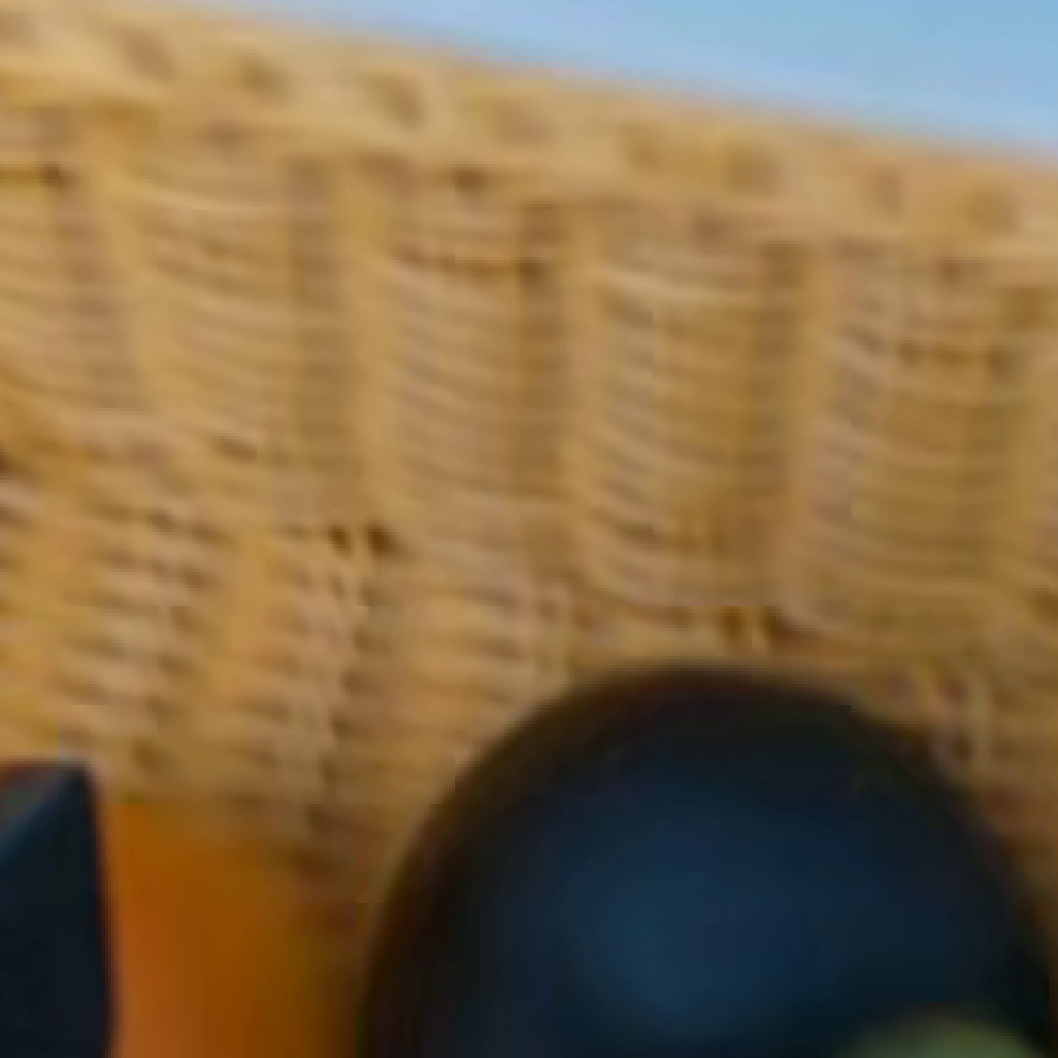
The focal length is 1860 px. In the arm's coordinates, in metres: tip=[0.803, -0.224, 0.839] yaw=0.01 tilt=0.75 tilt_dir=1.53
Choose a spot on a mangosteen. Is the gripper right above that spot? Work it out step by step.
Mangosteen: pixel (697, 855)
Spot straight below the gripper: (679, 913)
Error right in the image: about 0.002 m
Error up in the image: about 0.006 m
Image right, in the arm's axes = (cos(yaw), sin(yaw)) = (cos(0.01), sin(0.01)) = (1.000, 0.010)
Image up, in the arm's axes = (-sin(yaw), cos(yaw)) = (-0.010, 1.000)
Move = error right * image right + error up * image up = 0.002 * (1.000, 0.010) + 0.006 * (-0.010, 1.000) = (0.002, 0.006) m
Goal = tip + move = (0.803, -0.224) + (0.002, 0.006) = (0.805, -0.218) m
Length of the move = sqrt(0.002^2 + 0.006^2) = 0.006 m
Lined up (within 0.02 m)? 0.006 < 0.02, so yes
